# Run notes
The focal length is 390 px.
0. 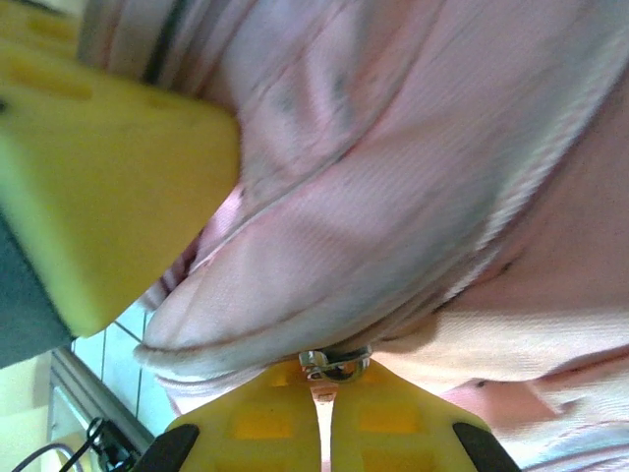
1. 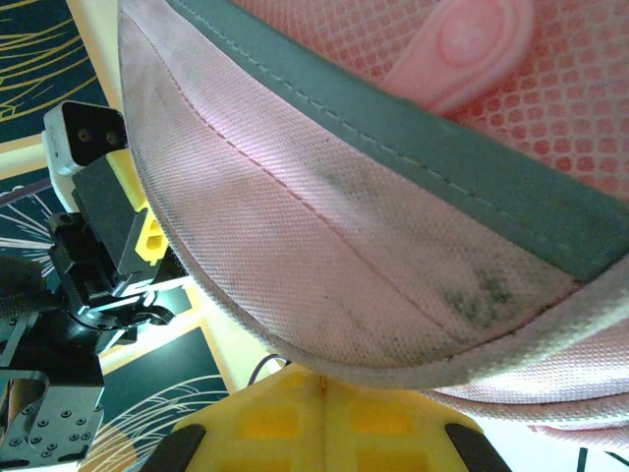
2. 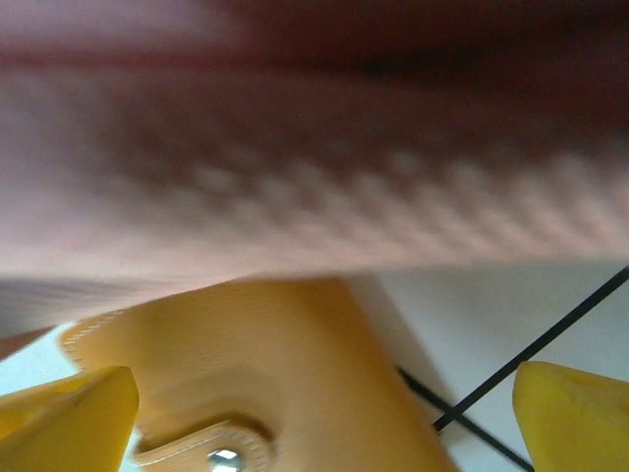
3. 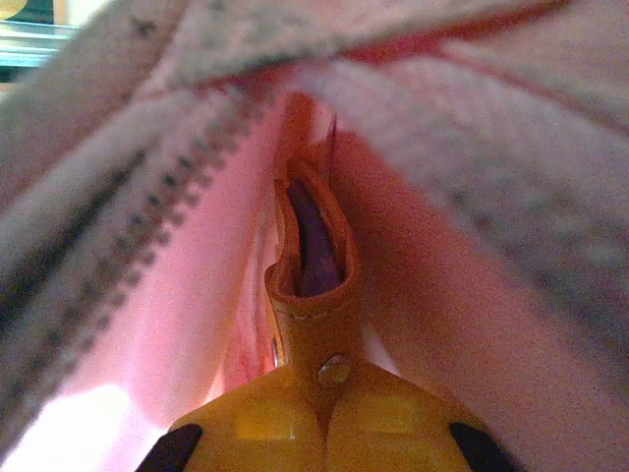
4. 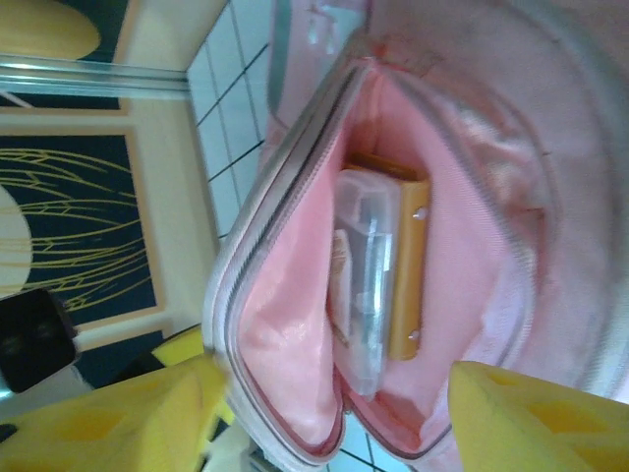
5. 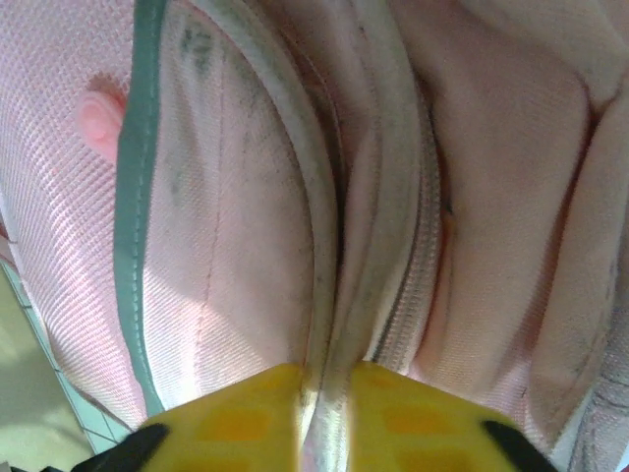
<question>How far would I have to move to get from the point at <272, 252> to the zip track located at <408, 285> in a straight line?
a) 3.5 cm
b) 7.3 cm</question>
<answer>a</answer>
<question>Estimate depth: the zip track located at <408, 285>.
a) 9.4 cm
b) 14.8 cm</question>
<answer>a</answer>
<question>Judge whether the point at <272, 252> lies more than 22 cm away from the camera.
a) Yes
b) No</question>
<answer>b</answer>
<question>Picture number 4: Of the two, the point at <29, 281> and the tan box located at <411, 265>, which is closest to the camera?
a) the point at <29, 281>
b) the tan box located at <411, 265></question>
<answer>b</answer>
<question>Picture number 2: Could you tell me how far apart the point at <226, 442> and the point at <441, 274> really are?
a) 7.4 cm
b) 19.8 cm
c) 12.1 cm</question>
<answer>a</answer>
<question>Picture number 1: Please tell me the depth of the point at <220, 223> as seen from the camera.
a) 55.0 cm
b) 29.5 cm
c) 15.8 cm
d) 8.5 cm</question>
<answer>d</answer>
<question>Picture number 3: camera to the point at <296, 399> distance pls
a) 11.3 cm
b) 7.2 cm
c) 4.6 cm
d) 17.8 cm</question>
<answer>b</answer>
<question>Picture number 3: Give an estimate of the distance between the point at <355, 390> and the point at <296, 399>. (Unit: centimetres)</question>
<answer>1.1 cm</answer>
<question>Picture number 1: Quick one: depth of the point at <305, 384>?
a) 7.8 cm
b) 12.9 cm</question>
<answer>a</answer>
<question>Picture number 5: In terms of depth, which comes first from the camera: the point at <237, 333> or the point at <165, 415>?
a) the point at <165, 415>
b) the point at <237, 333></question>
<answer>a</answer>
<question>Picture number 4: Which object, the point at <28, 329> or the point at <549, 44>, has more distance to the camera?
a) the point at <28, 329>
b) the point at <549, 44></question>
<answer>a</answer>
